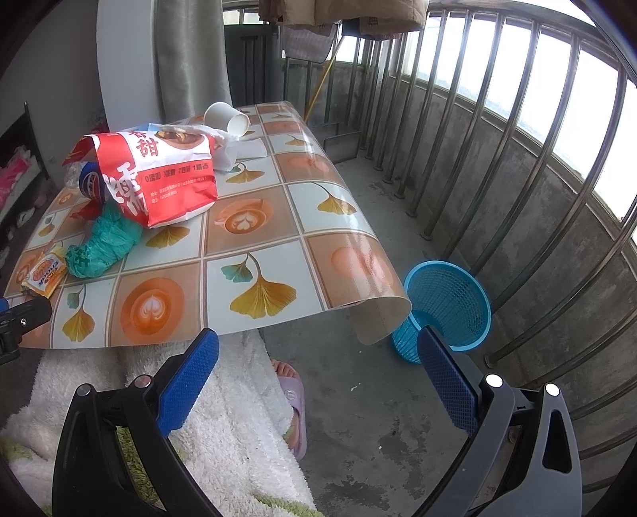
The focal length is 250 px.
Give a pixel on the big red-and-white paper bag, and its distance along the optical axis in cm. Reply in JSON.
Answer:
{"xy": [159, 175], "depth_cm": 17.5}

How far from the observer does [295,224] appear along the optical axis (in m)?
0.24

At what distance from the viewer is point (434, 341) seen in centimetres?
8.9

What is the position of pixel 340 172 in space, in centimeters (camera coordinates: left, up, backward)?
(-13.7, 50.7, -130.0)

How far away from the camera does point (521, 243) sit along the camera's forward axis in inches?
23.85

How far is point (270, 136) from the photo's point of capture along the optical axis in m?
0.41

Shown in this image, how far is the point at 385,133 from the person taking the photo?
1.23 meters

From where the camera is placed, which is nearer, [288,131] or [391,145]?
[288,131]

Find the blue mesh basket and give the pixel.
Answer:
(450,306)

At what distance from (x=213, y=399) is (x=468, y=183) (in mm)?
1059

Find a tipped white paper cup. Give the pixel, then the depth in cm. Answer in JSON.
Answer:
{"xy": [226, 117], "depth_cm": 38.4}

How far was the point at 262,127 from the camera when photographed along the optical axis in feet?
1.49

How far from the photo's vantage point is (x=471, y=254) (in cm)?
86.0

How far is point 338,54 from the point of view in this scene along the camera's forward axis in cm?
118.7

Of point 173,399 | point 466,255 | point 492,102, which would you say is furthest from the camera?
point 466,255

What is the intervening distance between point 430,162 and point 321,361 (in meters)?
0.87

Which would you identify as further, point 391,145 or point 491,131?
point 391,145

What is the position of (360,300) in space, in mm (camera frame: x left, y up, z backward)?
(-34, -29, -185)

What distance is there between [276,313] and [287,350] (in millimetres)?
506
